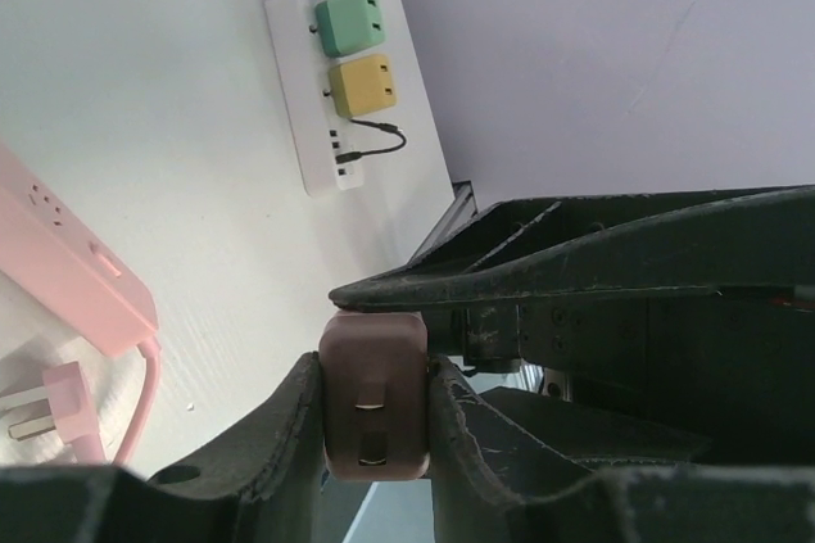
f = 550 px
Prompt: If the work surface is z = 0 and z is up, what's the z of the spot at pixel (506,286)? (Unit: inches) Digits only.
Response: 9.1

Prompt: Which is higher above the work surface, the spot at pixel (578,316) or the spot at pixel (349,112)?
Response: spot at pixel (578,316)

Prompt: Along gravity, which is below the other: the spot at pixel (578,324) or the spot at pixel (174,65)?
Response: spot at pixel (174,65)

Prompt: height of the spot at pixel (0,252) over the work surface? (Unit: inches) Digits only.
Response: 1.0

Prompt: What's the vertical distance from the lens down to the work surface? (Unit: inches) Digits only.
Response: 10.8

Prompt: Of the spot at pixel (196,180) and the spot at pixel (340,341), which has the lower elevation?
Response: spot at pixel (196,180)

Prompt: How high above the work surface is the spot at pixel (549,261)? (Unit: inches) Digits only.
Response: 9.6

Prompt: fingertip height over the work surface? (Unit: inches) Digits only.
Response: 7.8

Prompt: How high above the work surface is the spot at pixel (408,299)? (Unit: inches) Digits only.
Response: 8.2

